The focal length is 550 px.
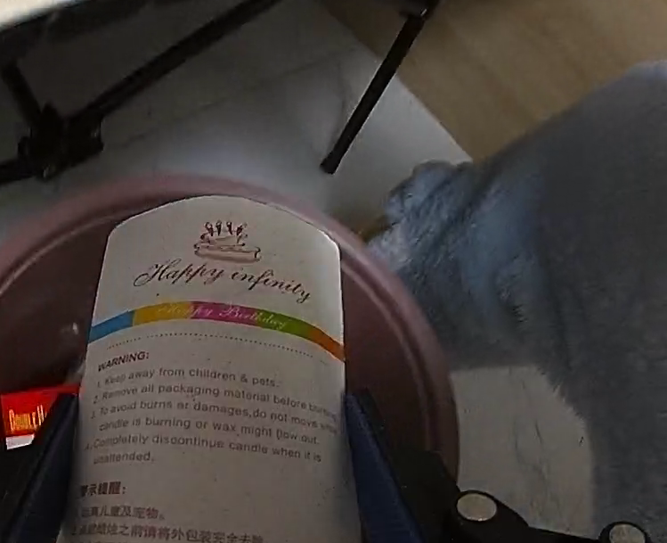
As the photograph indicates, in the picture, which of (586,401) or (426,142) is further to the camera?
(426,142)

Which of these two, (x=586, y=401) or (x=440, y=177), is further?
(x=440, y=177)

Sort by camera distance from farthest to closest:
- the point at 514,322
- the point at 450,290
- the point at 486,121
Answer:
the point at 486,121
the point at 450,290
the point at 514,322

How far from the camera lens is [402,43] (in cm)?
56.5

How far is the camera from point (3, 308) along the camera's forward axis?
0.227m

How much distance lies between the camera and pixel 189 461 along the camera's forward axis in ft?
0.305

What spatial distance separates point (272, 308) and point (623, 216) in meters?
0.222

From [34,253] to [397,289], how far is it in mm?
189

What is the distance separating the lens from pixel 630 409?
22.3 cm

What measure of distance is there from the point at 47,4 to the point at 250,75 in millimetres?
731

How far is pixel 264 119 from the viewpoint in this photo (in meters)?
0.762

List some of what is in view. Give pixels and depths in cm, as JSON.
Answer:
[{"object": "candle packaging card", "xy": [214, 431], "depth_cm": 9.8}, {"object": "brown waste bin", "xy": [402, 325], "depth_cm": 29.7}]

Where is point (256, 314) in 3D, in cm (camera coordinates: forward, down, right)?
(12.3, 1.0, -1.7)

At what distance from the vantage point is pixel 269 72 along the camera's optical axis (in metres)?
0.809

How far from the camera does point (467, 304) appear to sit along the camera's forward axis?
377mm

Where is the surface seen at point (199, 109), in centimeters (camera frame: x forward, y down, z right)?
(72.4, -22.7, -18.2)

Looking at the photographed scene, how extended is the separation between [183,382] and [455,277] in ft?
0.989

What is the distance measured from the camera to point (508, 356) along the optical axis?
14.43 inches
